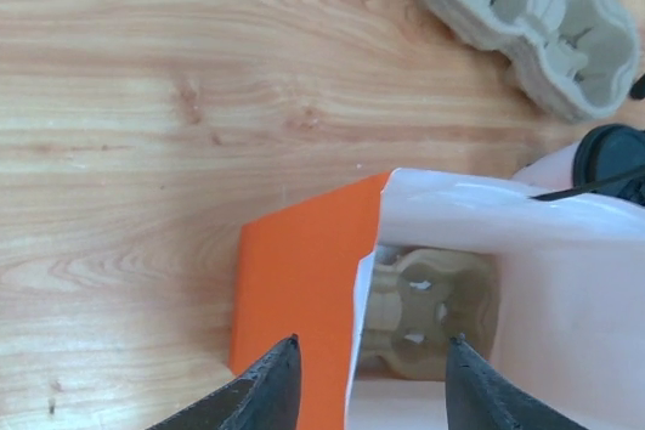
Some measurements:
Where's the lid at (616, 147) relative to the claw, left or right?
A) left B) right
B

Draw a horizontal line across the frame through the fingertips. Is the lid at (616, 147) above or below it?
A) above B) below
A

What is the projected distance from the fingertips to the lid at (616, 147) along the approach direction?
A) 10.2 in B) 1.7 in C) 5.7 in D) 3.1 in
A

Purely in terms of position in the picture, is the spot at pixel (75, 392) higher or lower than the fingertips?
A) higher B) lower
B

